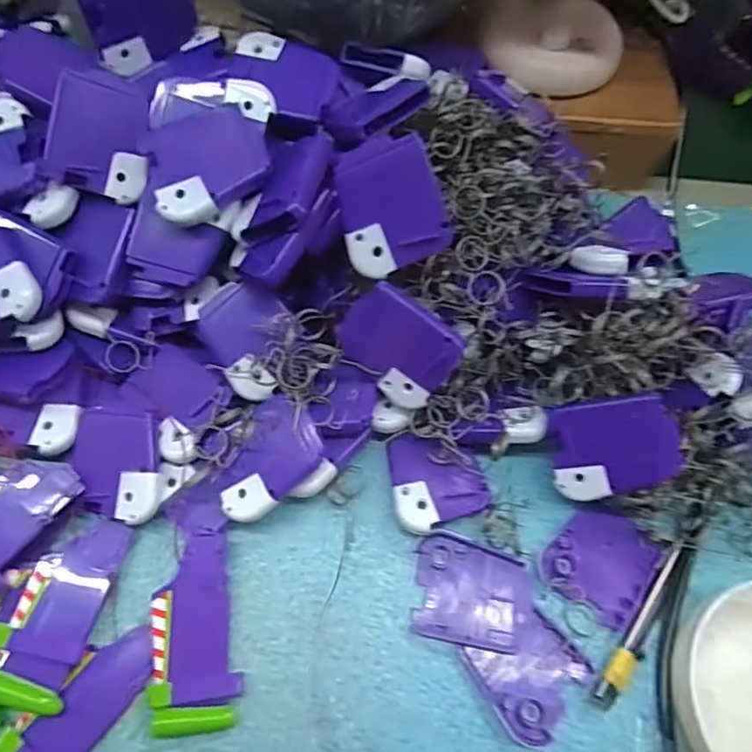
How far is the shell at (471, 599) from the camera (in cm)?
29.5
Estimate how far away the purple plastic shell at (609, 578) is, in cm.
30.5
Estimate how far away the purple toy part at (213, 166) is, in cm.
28.5
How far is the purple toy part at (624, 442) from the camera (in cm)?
29.9
